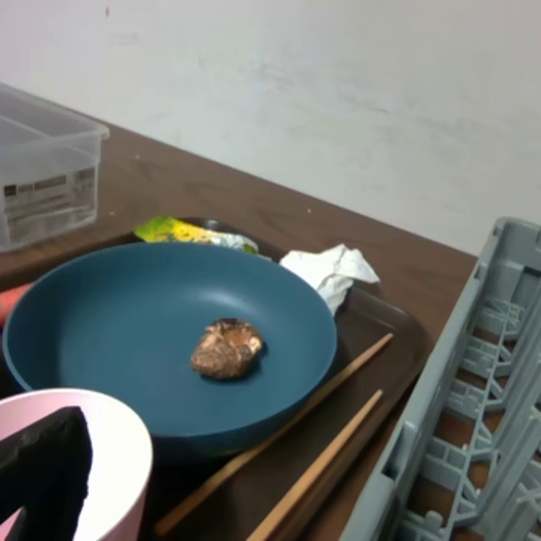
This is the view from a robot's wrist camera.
Operator: how much distance between gripper fingers and the tissue
I need it in centimeters.
Robot: 36.9 cm.
